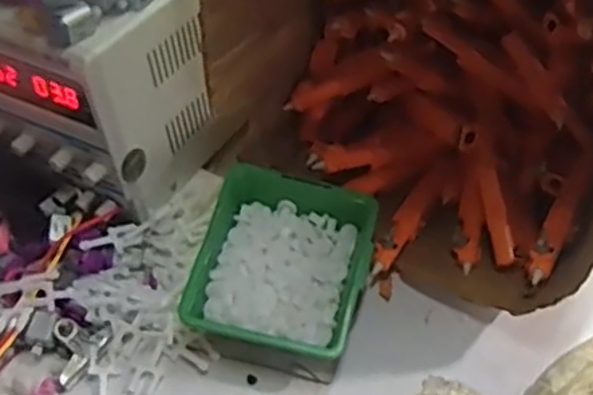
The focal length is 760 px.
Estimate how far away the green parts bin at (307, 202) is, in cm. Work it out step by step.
Endpoints: (309, 181), (250, 363)
Physical span ~ 13.6 cm
Span in pixels = sqrt((309 - 250)**2 + (363 - 181)**2) = 191 px
Distance from the camera = focal length * physical span / span in pixels = 760 * 13.6 / 191 = 54.1 cm
